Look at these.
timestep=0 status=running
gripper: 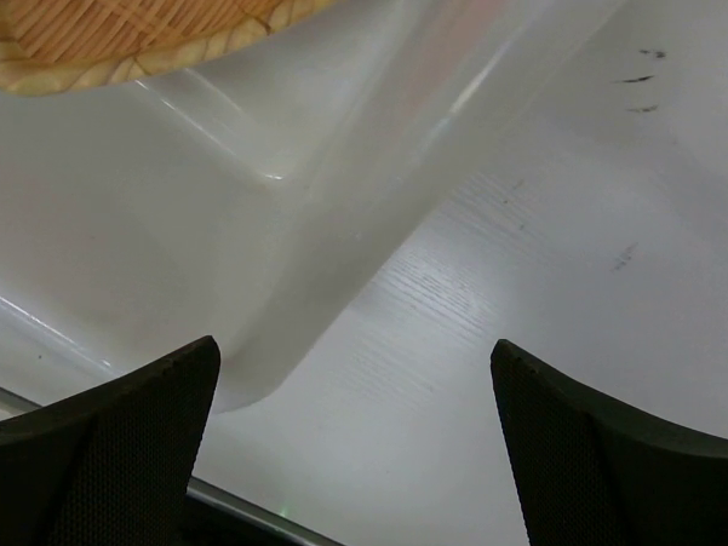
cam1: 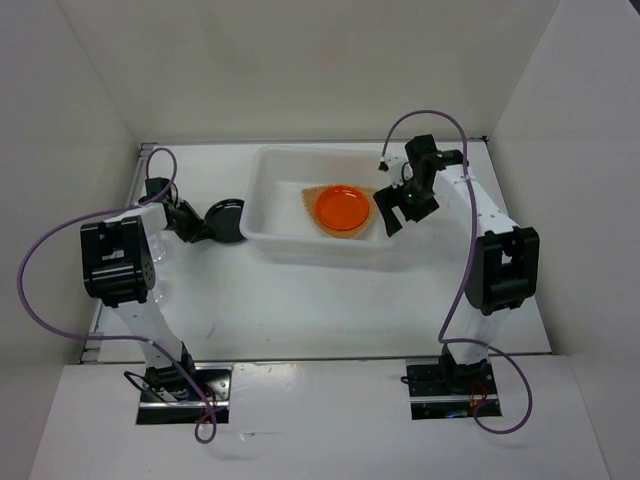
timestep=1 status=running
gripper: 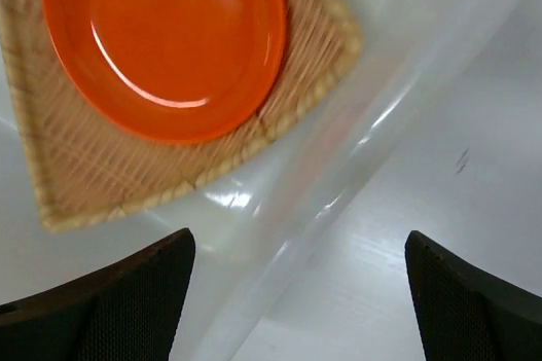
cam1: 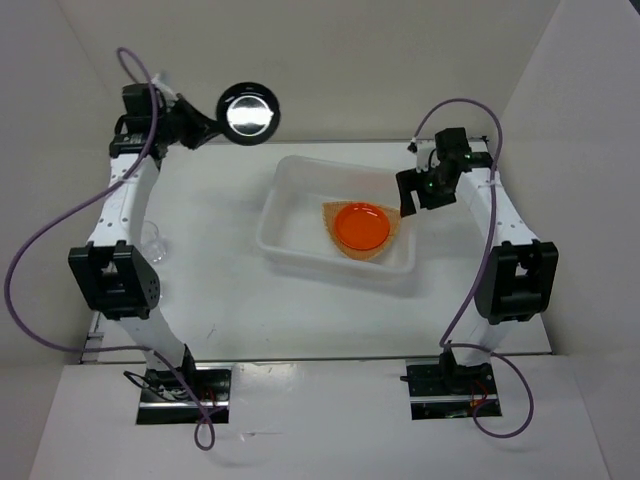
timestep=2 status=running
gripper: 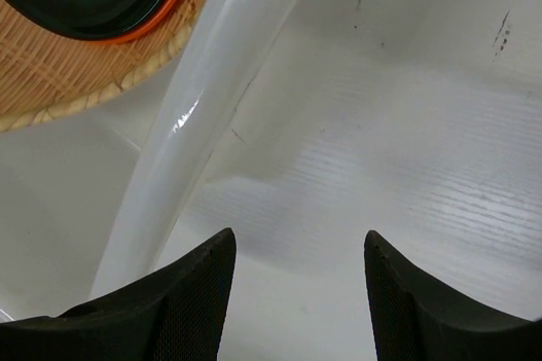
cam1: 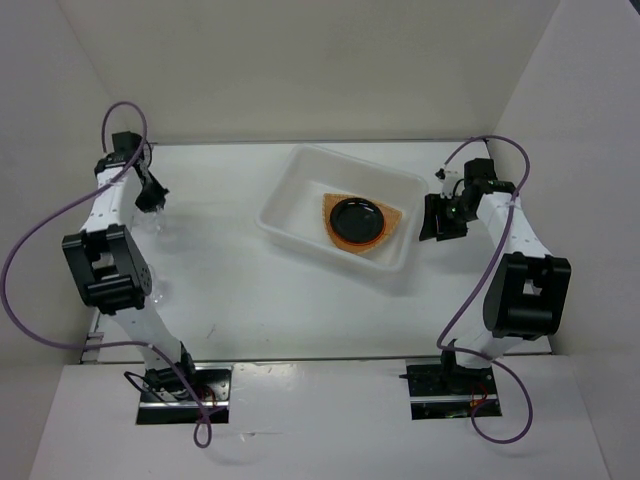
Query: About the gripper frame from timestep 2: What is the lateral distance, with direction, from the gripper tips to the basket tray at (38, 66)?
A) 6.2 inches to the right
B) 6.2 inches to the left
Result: B)
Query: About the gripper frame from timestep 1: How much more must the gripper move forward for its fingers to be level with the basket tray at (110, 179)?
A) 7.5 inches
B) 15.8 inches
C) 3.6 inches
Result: C)
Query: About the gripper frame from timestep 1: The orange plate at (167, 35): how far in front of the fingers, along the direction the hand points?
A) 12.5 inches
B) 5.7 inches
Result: B)
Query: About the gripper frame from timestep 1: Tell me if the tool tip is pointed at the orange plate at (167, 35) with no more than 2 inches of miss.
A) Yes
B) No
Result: B)
